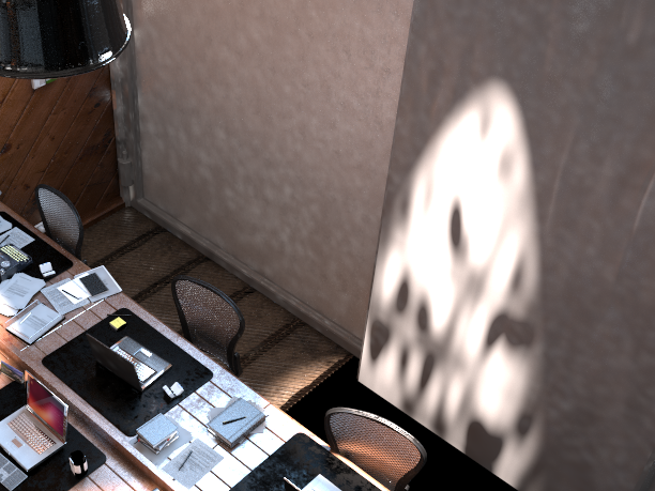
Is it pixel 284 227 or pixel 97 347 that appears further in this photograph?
pixel 284 227

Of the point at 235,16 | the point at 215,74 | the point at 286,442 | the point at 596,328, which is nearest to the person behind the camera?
the point at 596,328

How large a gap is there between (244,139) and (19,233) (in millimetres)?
1718

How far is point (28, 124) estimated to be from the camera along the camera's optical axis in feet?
22.5

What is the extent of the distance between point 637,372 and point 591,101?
145 centimetres

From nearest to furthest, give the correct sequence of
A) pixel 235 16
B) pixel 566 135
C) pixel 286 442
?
pixel 566 135 → pixel 286 442 → pixel 235 16

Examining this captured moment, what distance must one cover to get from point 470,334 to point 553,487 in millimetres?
1064

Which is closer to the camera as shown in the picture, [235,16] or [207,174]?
[235,16]

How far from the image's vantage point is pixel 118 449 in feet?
17.0

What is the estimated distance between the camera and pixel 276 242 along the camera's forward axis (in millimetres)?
7017

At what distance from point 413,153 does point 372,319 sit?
134 centimetres

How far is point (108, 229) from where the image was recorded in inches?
307

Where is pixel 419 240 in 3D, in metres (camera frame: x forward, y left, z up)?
(5.54, -0.52, 0.03)

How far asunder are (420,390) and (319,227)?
52.1 inches

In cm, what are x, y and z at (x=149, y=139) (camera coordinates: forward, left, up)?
(751, 142, 85)

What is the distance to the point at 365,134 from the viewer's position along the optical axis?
5905 mm

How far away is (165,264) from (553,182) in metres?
3.70

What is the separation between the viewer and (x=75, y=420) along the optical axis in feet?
17.5

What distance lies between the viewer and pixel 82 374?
558 cm

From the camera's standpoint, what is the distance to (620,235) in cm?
464

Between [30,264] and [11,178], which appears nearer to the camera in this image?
[30,264]

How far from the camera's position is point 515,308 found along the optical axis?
17.4 ft

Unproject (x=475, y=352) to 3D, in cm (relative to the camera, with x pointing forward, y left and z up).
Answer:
(566, -87, -63)
